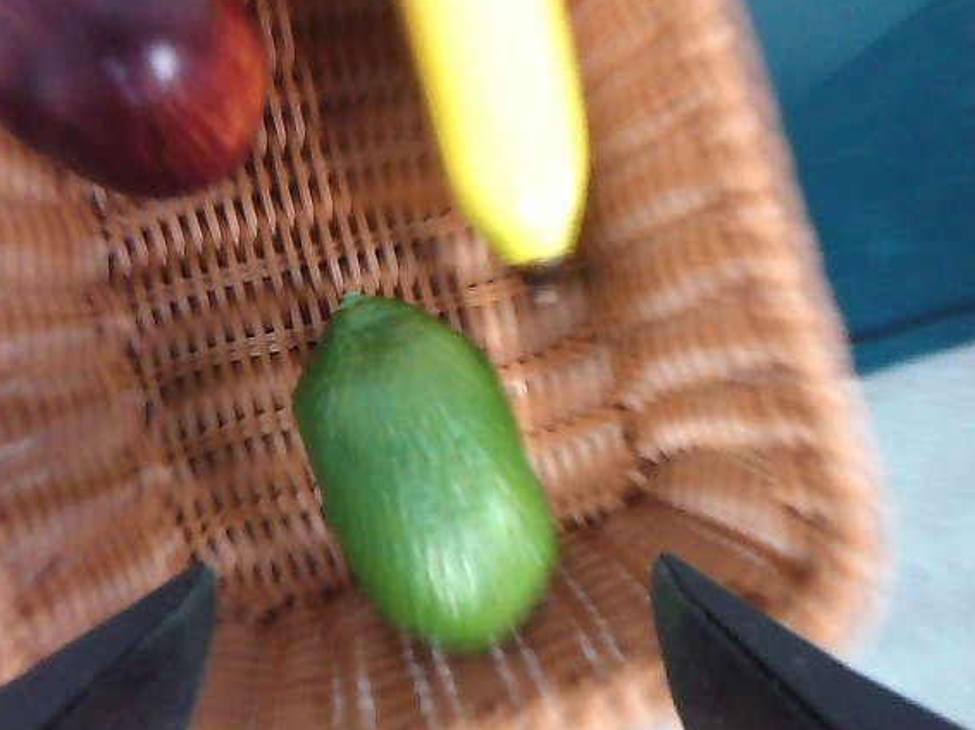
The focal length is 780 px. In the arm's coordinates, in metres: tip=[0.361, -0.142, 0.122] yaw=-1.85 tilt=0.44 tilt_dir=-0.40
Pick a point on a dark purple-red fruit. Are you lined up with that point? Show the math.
Dark purple-red fruit: at (126, 78)
Going straight down, the gripper lands at: (432, 551)
Gap right in the picture ≈ -0.063 m
Gap up in the picture ≈ 0.099 m
Picture right, in the arm's axes = (cos(yaw), sin(yaw)) = (cos(-1.85), sin(-1.85)) = (-0.276, -0.961)
Picture up, in the arm's axes = (-sin(yaw), cos(yaw)) = (0.961, -0.276)
Move = gap right × picture right + gap up × picture up = -0.063 × (-0.276, -0.961) + 0.099 × (0.961, -0.276) = (0.113, 0.033) m
Target = tip + move = (0.361, -0.142) + (0.113, 0.033) = (0.474, -0.109) m
Distance to move = √(0.113² + 0.033²) = 0.118 m
Lined up (within 0.02 m)? 0.118 ≥ 0.02, so no
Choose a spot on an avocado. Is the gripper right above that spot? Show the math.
Avocado: at (436, 512)
Going straight down, the gripper lands at: (432, 551)
Gap right in the picture ≈ 0.001 m
Gap up in the picture ≈ 0.008 m
Picture right, in the arm's axes = (cos(yaw), sin(yaw)) = (cos(-1.85), sin(-1.85)) = (-0.276, -0.961)
Picture up, in the arm's axes = (-sin(yaw), cos(yaw)) = (0.961, -0.276)
Move = gap right × picture right + gap up × picture up = 0.001 × (-0.276, -0.961) + 0.008 × (0.961, -0.276) = (0.007, -0.003) m
Target = tip + move = (0.361, -0.142) + (0.007, -0.003) = (0.368, -0.145) m
Distance to move = √(0.007² + (-0.003)²) = 0.008 m
Lined up (within 0.02 m)? 0.008 < 0.02, so yes
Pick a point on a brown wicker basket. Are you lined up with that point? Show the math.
Brown wicker basket: at (100, 348)
Going straight down, the gripper lands at: (432, 551)
Gap right in the picture ≈ -0.084 m
Gap up in the picture ≈ 0.049 m
Picture right, in the arm's axes = (cos(yaw), sin(yaw)) = (cos(-1.85), sin(-1.85)) = (-0.276, -0.961)
Picture up, in the arm's axes = (-sin(yaw), cos(yaw)) = (0.961, -0.276)
Move = gap right × picture right + gap up × picture up = -0.084 × (-0.276, -0.961) + 0.049 × (0.961, -0.276) = (0.070, 0.067) m
Target = tip + move = (0.361, -0.142) + (0.070, 0.067) = (0.431, -0.075) m
Distance to move = √(0.070² + 0.067²) = 0.097 m
Lined up (within 0.02 m)? 0.097 ≥ 0.02, so no
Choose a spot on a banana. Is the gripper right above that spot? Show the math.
Banana: at (490, 40)
Going straight down, the gripper lands at: (432, 551)
Gap right in the picture ≈ 0.016 m
Gap up in the picture ≈ 0.116 m
Picture right, in the arm's axes = (cos(yaw), sin(yaw)) = (cos(-1.85), sin(-1.85)) = (-0.276, -0.961)
Picture up, in the arm's axes = (-sin(yaw), cos(yaw)) = (0.961, -0.276)
Move = gap right × picture right + gap up × picture up = 0.016 × (-0.276, -0.961) + 0.116 × (0.961, -0.276) = (0.107, -0.047) m
Target = tip + move = (0.361, -0.142) + (0.107, -0.047) = (0.468, -0.189) m
Distance to move = √(0.107² + (-0.047)²) = 0.117 m
Lined up (within 0.02 m)? 0.117 ≥ 0.02, so no
